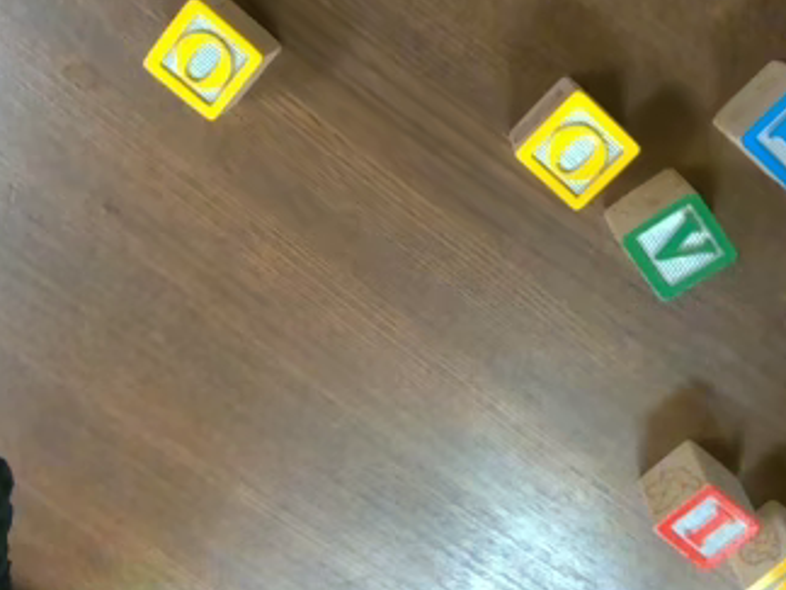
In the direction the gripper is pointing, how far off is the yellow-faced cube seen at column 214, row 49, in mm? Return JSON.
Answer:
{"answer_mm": 187}
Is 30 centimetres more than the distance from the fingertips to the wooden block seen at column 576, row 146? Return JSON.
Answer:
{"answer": true}
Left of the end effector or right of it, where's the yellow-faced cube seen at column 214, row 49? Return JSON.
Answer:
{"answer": "left"}
